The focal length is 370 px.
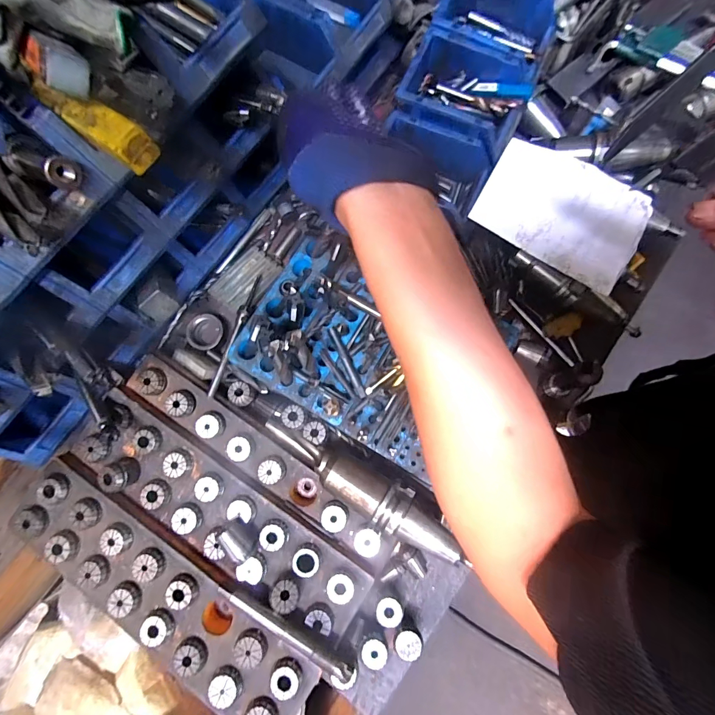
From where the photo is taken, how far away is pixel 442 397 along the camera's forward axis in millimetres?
231

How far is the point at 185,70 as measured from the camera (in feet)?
1.063

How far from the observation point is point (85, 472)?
42.1 centimetres

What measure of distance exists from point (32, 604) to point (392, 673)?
714 mm

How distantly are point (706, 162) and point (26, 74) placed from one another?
514 millimetres

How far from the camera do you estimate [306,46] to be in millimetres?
484

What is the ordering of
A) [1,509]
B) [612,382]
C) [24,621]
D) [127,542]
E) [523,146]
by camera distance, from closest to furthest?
1. [127,542]
2. [523,146]
3. [1,509]
4. [24,621]
5. [612,382]

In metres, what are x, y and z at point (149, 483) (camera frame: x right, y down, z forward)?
(-0.234, 0.142, 0.422)

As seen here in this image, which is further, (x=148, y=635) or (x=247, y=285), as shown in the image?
(x=247, y=285)

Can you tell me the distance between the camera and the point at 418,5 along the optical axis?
0.506 metres

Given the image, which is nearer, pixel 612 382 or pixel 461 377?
pixel 461 377

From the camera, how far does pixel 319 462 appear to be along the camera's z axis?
0.425m

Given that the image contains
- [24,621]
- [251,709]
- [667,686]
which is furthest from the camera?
[24,621]

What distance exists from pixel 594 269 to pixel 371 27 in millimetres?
416

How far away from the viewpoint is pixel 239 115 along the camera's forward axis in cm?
40.0

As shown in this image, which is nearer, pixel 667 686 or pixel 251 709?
pixel 667 686

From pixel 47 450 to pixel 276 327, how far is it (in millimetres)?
317

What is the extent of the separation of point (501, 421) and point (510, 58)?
0.463 metres

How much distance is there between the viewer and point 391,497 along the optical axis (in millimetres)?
397

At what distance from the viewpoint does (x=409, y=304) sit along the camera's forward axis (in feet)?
0.753

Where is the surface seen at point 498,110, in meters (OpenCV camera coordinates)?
(0.180, -0.316, 0.478)

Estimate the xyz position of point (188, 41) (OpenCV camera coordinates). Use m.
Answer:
(-0.161, -0.300, 0.355)

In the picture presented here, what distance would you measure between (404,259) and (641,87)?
0.594 metres
